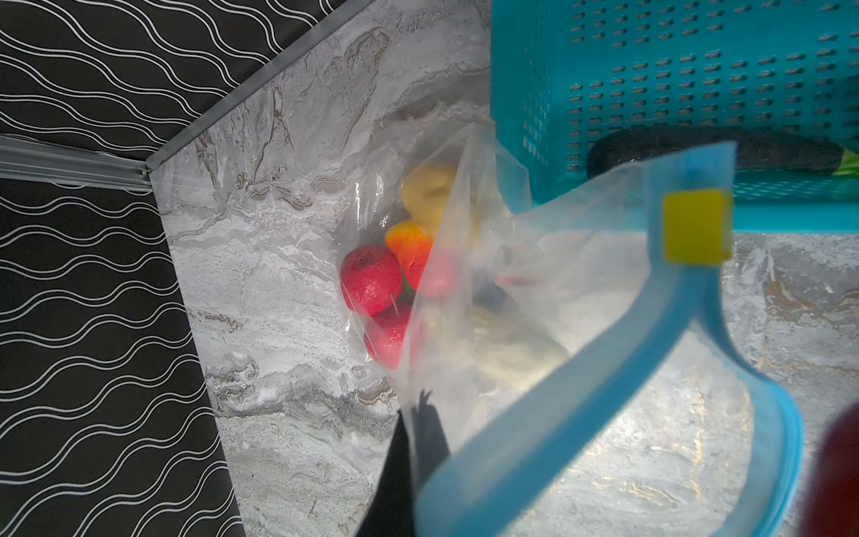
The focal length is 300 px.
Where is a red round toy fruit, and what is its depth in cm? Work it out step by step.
Location: (371, 280)
Edges: (358, 248), (382, 310)
Apparent size = sqrt((382 - 358)**2 + (310 - 248)**2) = 66 px
Actual size ~ 6.8 cm
Distance from the camera = focal length * actual size / apparent size = 300 * 6.8 / 66 = 30.9 cm
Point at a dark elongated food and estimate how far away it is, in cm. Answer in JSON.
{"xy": [767, 150], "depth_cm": 19.6}
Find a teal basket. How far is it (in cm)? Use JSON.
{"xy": [601, 66], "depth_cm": 24.7}
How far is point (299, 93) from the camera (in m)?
0.351
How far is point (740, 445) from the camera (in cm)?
22.9
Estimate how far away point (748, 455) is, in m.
0.228
